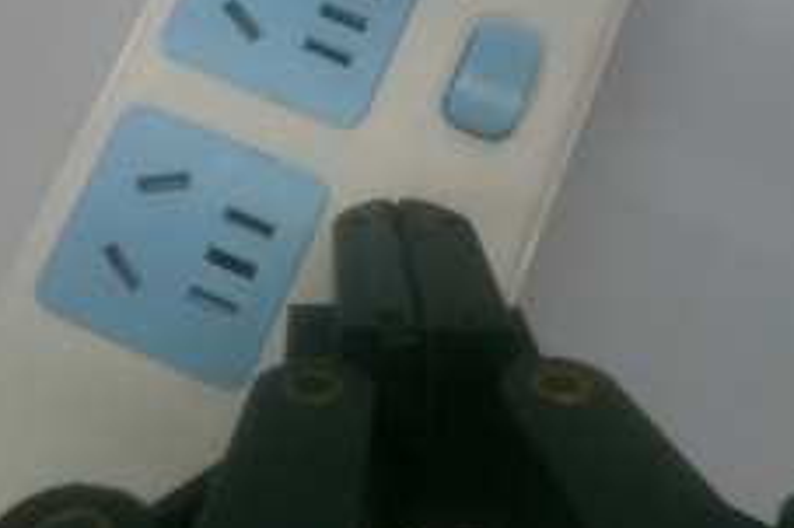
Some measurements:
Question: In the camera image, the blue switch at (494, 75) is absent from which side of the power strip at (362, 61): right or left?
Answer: Left

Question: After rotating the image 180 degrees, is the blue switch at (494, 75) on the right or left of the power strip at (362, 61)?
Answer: Left

